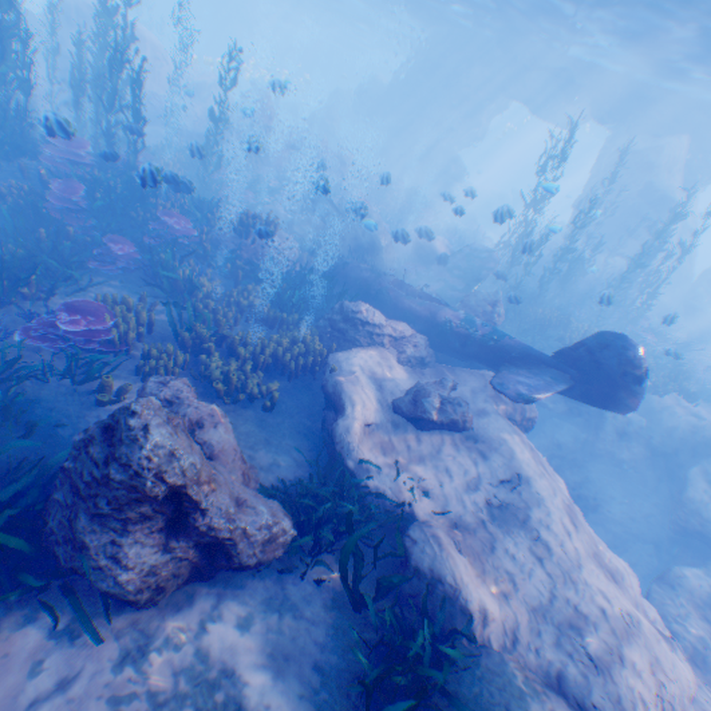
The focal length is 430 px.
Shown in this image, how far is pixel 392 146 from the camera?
37.8 m

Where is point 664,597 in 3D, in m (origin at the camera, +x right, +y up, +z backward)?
(7.16, -5.61, -10.04)

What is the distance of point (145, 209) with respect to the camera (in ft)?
42.4

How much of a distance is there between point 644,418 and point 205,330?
1619 centimetres

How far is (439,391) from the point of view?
9.08m

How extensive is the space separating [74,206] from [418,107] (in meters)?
32.5

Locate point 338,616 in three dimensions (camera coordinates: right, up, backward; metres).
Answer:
(-0.22, -3.27, -5.40)

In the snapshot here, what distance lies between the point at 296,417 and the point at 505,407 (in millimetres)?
5476

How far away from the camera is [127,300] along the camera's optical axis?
8.98 m

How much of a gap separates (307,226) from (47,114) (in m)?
10.8

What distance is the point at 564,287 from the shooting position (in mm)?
20430

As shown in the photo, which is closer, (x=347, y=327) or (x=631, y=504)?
(x=347, y=327)

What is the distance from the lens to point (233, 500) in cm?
543

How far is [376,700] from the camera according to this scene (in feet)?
14.9

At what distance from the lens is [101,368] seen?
7.81 m

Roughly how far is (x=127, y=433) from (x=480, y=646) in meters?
5.14

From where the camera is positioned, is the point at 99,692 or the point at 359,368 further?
the point at 359,368

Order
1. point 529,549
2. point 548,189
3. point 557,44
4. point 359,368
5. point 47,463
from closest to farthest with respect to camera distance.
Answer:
point 47,463, point 529,549, point 359,368, point 548,189, point 557,44

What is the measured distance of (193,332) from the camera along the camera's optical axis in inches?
371

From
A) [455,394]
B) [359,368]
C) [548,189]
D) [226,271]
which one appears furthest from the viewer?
[548,189]

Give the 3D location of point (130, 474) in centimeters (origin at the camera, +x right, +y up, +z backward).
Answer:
(-233, -123, -443)

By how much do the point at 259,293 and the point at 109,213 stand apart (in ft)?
15.4

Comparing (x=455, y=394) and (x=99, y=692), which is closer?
(x=99, y=692)
